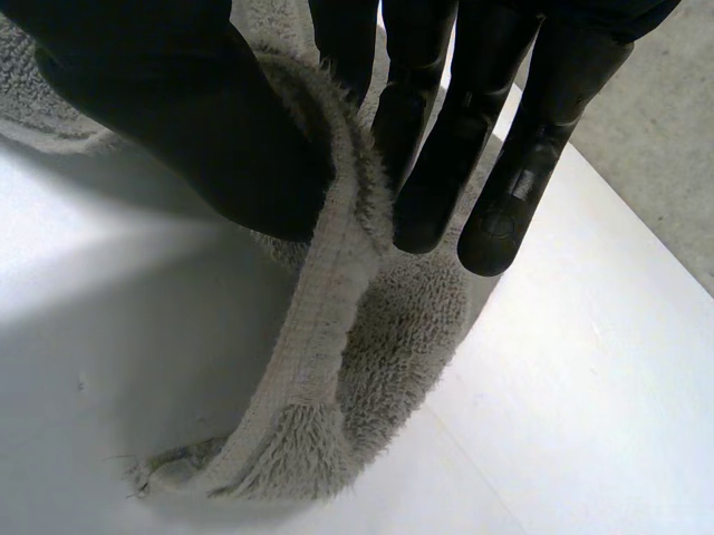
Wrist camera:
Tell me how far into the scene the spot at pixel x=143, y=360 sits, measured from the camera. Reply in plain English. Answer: Around 13.5 cm.
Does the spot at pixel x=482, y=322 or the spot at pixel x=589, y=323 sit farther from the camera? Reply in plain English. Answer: That would be the spot at pixel x=589, y=323.
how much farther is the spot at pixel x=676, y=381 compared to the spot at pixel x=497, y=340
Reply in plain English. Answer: 10.8 cm farther.
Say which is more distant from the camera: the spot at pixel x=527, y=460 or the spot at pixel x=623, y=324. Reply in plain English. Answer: The spot at pixel x=623, y=324.
